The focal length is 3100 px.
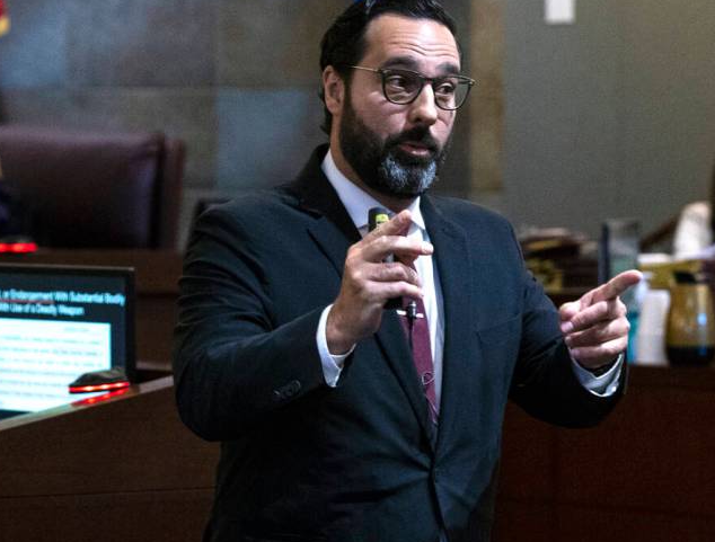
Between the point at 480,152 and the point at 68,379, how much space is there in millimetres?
8435

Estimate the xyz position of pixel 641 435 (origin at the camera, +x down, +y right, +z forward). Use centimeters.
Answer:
(35, 60, 659)

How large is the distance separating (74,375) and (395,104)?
1881 mm

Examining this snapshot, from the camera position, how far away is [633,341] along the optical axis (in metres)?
6.92

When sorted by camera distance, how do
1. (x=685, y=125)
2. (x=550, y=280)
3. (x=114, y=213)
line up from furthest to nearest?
(x=685, y=125) > (x=114, y=213) > (x=550, y=280)

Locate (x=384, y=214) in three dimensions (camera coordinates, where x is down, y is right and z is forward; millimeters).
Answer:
(-59, 28, 3237)

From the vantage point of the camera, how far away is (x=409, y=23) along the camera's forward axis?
11.5ft

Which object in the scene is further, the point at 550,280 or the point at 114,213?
the point at 114,213

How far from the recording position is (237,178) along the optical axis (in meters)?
14.0

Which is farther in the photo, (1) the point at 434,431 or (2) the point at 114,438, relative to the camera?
(2) the point at 114,438

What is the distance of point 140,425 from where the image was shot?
15.1 ft

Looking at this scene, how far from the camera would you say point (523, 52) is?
1575cm

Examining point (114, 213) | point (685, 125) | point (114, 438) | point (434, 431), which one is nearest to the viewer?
point (434, 431)

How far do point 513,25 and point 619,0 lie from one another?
2.07ft

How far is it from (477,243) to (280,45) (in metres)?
10.2

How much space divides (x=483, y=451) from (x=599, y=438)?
3165mm

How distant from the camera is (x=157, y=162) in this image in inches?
406

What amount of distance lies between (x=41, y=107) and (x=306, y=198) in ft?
34.5

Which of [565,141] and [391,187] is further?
[565,141]

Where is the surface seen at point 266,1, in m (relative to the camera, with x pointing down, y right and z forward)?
(-1.20, -0.40, 13.77)

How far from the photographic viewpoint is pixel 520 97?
51.9 ft

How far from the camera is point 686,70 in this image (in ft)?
50.5

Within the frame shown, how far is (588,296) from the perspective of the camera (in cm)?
346
